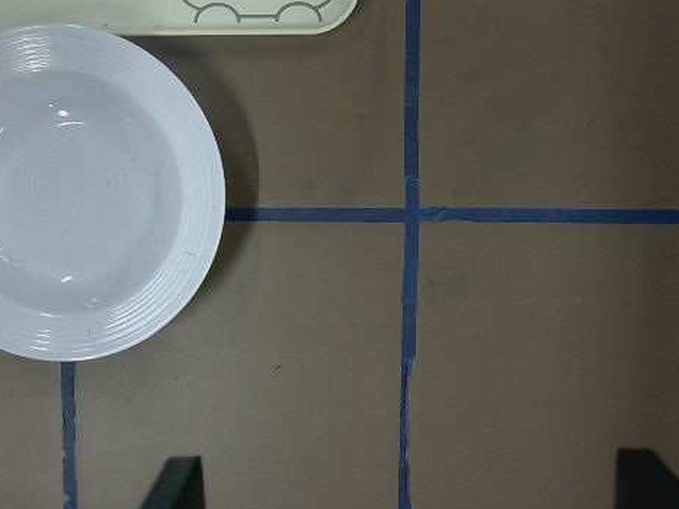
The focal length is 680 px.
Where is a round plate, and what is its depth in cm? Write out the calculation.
Location: (58, 191)
Opposite edges: (58, 25), (58, 359)
Apparent size = 359 - 25 = 334 px
Actual size ≈ 22.2 cm
Depth = focal length * actual size / apparent size = 680 * 22.2 / 334 = 45.2 cm
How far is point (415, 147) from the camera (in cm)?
47.3
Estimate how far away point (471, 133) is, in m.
0.471
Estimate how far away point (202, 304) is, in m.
0.485
